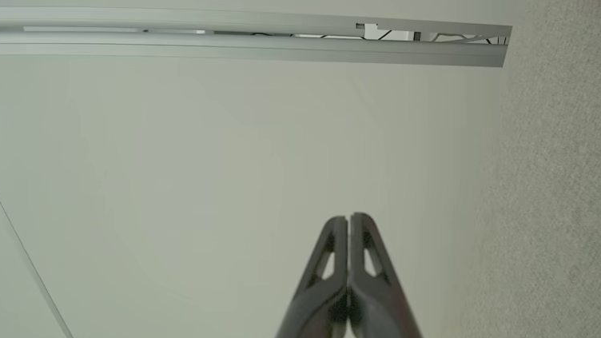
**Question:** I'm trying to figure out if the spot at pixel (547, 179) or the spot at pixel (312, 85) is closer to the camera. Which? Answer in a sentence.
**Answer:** It looks like the spot at pixel (547, 179) is nearer.

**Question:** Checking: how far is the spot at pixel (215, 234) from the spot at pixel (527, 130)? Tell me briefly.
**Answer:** Close to 70.2 centimeters.

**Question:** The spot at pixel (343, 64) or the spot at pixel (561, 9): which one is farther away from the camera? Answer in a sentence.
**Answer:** The more distant is the spot at pixel (343, 64).

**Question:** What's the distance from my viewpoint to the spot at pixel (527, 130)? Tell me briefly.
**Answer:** Somewhere near 28.0 centimeters.

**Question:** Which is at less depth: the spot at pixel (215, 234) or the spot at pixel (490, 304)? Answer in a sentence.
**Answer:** Pretty sure it's the spot at pixel (490, 304).

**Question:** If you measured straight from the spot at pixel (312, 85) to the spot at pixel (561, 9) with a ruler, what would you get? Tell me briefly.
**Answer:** 48.3 centimeters

